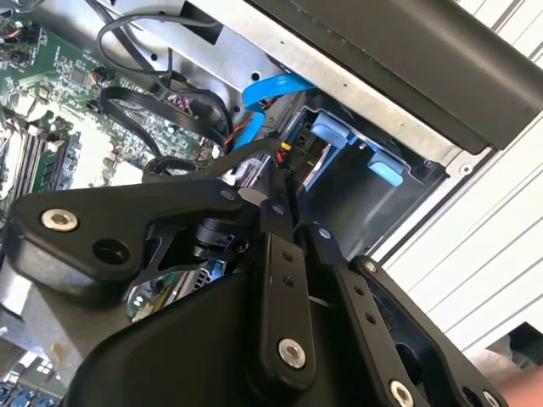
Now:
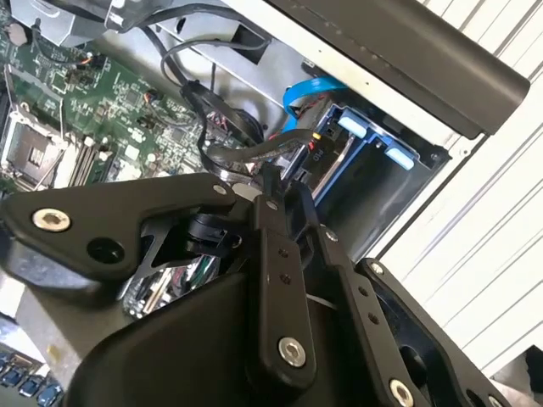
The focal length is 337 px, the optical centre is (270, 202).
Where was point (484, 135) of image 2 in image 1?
[490, 149]
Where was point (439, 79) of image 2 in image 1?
[438, 80]
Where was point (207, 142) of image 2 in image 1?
[170, 129]
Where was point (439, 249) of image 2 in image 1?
[428, 235]
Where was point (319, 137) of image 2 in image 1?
[289, 148]
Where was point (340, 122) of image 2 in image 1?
[314, 131]
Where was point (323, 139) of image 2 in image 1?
[294, 150]
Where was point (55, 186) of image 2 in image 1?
[5, 179]
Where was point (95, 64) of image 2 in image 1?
[26, 36]
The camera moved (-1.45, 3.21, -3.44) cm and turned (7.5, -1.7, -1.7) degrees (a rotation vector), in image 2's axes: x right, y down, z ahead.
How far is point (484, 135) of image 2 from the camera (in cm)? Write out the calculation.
Same point in image 1: (490, 149)
Lens distortion: small
With the camera's turn undone = (490, 149) rotated by (-7.5, 1.7, 1.7) degrees = (503, 200)
Disparity in y = 200 − 135 = 65 px
Pixels from centre = 200 − 202 = -2 px
Depth = (focal length × move down − pixels from centre × move ahead) / disparity = (337 × 3.21 − (-2) × (-3.44)) / 65 = (1081.77 − 6.88) / 65 = 1074.89 / 65 = 16.5 cm
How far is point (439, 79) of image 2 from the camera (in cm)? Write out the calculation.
Same point in image 1: (438, 80)
Lens distortion: small
With the camera's turn undone = (438, 80) rotated by (-7.5, 1.7, 1.7) degrees = (447, 131)
Disparity in y = 131 − 79 = 52 px
Pixels from centre = 131 − 202 = -71 px
Depth = (focal length × move down − pixels from centre × move ahead) / disparity = (337 × 3.21 − (-71) × (-3.44)) / 52 = (1081.77 − 244.24) / 52 = 837.53 / 52 = 16.1 cm
